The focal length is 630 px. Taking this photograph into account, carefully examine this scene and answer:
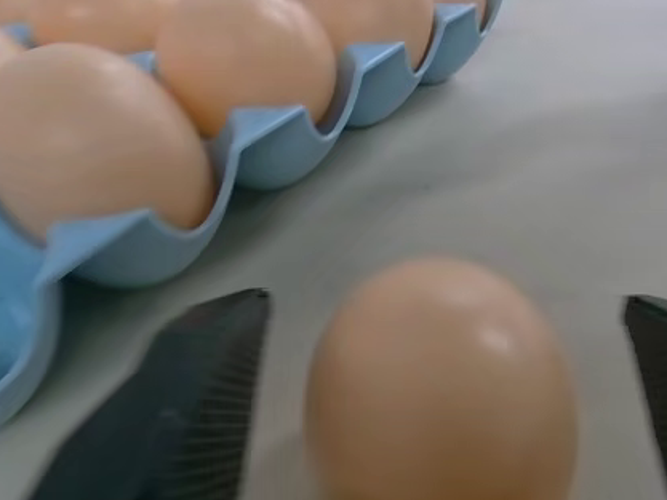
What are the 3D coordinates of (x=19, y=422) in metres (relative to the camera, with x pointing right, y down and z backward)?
(-0.061, 0.034, -0.129)

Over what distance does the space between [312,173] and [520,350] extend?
0.119 m

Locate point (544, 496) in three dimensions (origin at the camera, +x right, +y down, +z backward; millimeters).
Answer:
(28, 33, -81)

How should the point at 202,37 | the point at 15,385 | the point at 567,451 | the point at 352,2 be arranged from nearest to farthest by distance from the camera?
the point at 567,451
the point at 15,385
the point at 202,37
the point at 352,2

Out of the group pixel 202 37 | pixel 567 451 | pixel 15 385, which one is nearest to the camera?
pixel 567 451

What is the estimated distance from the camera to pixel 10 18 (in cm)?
20.3

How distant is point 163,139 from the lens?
135 millimetres

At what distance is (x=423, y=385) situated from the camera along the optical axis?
8.3cm

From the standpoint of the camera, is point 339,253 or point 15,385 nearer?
point 15,385

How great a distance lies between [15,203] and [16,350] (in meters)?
0.029

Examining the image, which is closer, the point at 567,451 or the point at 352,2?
the point at 567,451

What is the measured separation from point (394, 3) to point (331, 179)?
54 millimetres

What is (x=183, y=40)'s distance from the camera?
156 millimetres

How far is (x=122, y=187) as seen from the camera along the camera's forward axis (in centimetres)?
12.9

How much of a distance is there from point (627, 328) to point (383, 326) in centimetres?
4.2

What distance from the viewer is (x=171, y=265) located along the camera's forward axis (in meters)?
0.140

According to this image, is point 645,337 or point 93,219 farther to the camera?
point 93,219

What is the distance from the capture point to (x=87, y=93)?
0.429 feet

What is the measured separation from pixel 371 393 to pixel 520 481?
23mm

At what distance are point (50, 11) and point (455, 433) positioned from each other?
15.6 cm

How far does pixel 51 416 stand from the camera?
0.425ft

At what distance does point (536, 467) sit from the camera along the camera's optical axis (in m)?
0.080

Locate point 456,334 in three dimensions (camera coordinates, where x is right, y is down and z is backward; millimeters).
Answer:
(17, 12, -87)
